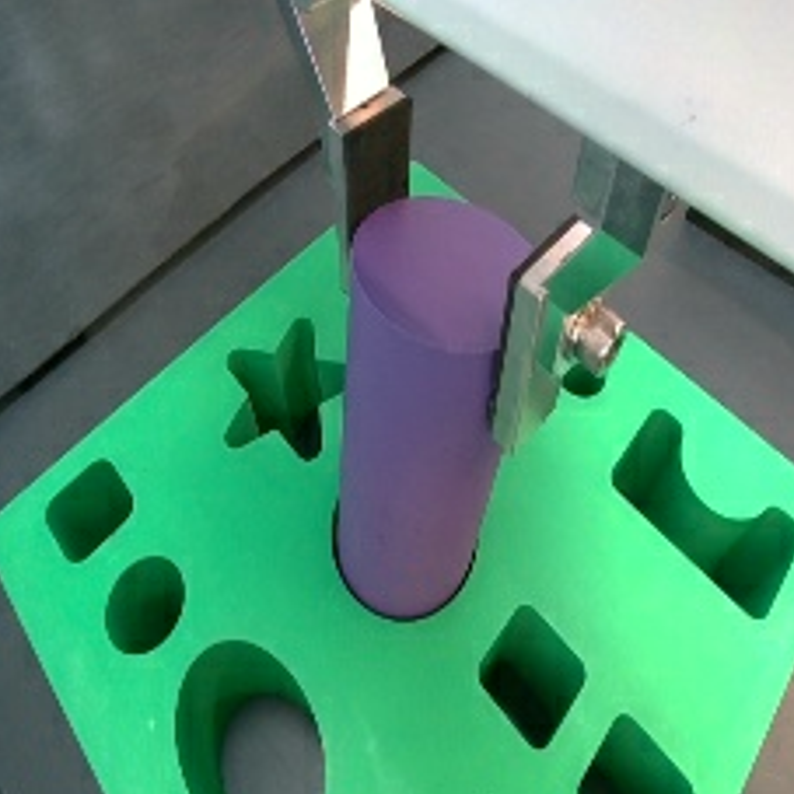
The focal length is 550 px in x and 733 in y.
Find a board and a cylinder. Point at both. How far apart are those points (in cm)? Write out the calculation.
Board: pixel (176, 522), depth ≈ 19.8 cm
Cylinder: pixel (407, 452), depth ≈ 14.5 cm
Difference across the image ≈ 8.6 cm
Depth difference = 19.8 - 14.5 = 5.3 cm
Straight-line distance = sqrt(difference across the image^2 + depth difference^2) = sqrt(8.6^2 + 5.3^2) = 10.1 cm
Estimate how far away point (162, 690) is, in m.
0.173
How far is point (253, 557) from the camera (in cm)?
19.2
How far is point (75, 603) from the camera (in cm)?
18.6
